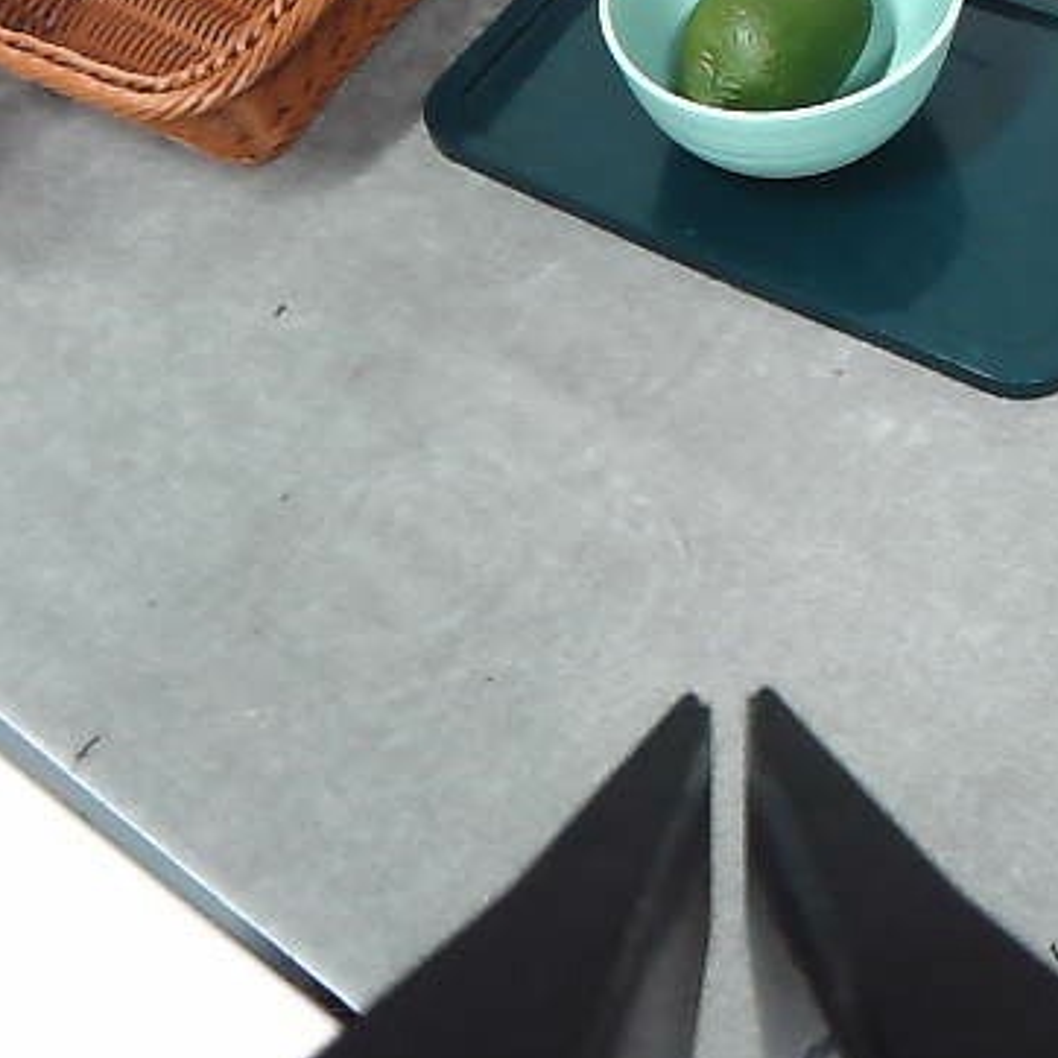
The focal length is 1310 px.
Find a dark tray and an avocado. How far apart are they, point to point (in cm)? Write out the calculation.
Dark tray: pixel (1050, 191), depth ~ 44.4 cm
Avocado: pixel (773, 24), depth ~ 42.3 cm
Difference across the image ~ 10.7 cm
Depth difference = 44.4 - 42.3 = 2.1 cm
Distance = sqrt(difference across the image**2 + depth difference**2) = sqrt(10.7**2 + 2.1**2) = 10.9 cm
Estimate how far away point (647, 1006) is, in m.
0.084
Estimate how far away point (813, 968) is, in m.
0.083
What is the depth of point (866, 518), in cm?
39.2
